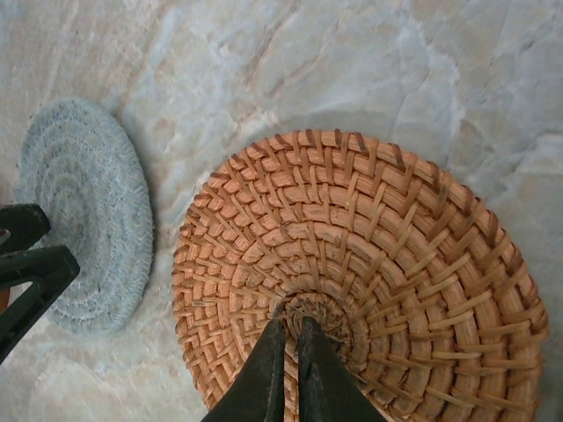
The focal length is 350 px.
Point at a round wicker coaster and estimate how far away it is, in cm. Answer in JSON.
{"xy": [369, 255], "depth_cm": 8.4}
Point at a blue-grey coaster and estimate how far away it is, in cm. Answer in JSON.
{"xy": [84, 215], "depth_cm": 14.7}
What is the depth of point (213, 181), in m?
0.108
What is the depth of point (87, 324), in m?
0.150
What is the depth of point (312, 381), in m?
0.066
